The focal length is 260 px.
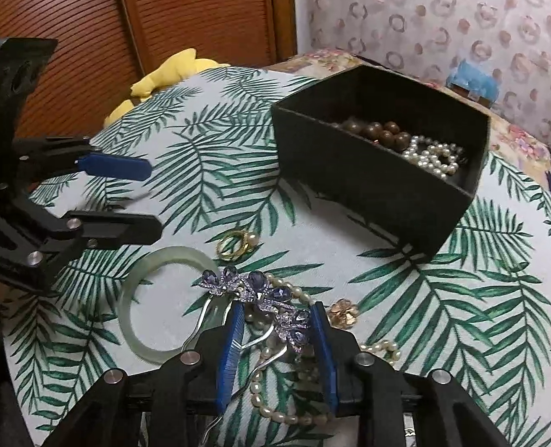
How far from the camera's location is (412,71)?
1506mm

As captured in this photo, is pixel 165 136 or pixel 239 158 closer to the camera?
pixel 239 158

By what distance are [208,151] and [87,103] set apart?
0.818 meters

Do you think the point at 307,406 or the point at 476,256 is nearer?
the point at 307,406

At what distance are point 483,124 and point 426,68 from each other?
190.1 centimetres

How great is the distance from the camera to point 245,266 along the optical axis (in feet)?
0.492

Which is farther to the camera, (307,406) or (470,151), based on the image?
(470,151)

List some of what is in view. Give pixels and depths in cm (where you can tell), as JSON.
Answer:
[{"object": "pearl necklace", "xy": [279, 415]}, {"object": "gold pearl ring", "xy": [237, 244]}, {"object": "purple crystal hairpin", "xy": [262, 294], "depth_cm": 12.0}, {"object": "pearl strand", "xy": [436, 154]}, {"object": "yellow soft toy", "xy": [169, 76], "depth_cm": 57.9}, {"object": "black box", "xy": [367, 181], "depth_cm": 13.9}]

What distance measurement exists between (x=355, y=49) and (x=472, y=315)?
2.221 m

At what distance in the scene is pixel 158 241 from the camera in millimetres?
168

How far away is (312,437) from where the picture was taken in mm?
89

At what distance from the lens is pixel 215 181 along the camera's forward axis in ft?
0.652

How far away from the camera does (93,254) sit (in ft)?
0.557

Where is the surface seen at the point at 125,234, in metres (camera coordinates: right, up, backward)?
(-0.077, -0.004, -0.118)

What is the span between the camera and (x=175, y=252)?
161 mm

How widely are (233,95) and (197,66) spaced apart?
443mm

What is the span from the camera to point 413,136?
20.5cm

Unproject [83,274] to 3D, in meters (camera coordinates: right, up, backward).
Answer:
(-0.150, -0.036, -0.159)
